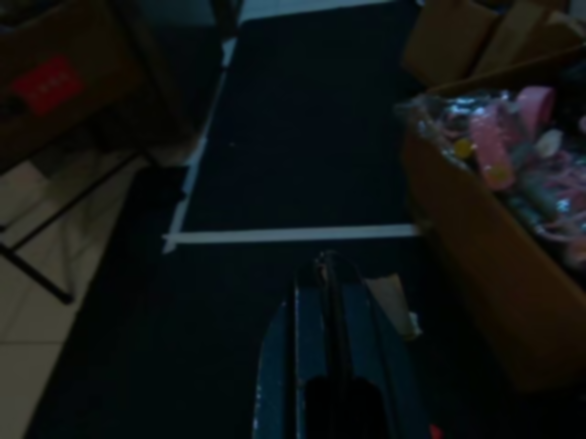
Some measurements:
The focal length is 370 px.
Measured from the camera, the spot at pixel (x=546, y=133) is 24 inches away.
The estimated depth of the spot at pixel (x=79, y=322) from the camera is 37 inches.
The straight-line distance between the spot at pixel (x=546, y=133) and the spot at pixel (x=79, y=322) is 42 inches.
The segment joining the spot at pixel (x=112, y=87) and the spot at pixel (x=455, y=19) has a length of 35 inches.
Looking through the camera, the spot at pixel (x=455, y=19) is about 40 inches away.
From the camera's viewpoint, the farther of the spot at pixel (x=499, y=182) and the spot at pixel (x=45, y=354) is the spot at pixel (x=45, y=354).
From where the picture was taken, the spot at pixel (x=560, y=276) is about 19 inches away.
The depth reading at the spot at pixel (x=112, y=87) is 30 inches.
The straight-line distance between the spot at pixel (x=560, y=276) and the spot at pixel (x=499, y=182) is 6 inches.
